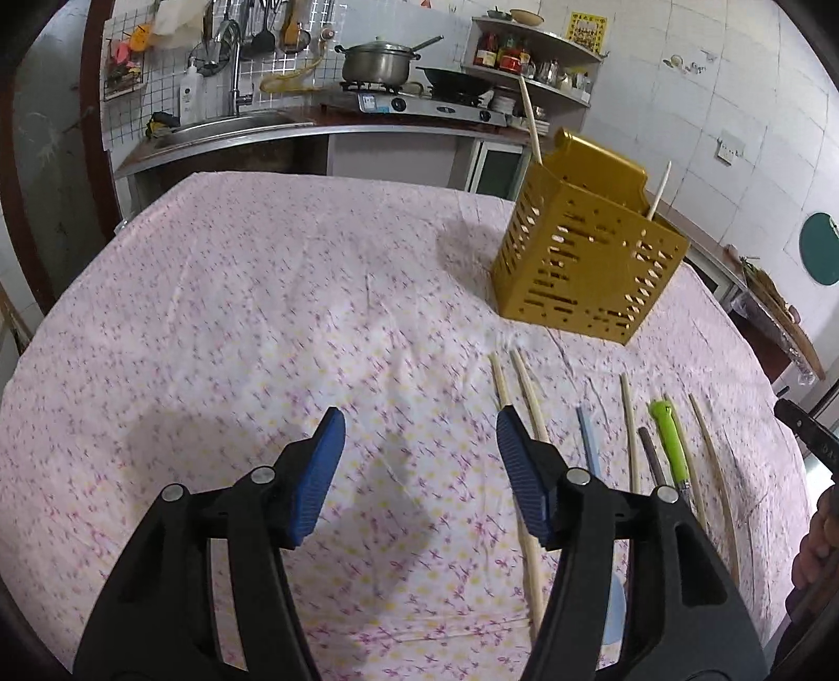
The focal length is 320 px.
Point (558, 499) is 99 millimetres above the table.
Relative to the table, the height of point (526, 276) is 42 millimetres.
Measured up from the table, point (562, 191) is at 120 millimetres.
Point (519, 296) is 22 millimetres above the table.
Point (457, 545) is 0 millimetres above the table.
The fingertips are 55 millimetres off the table.
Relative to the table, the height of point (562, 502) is 100 millimetres.
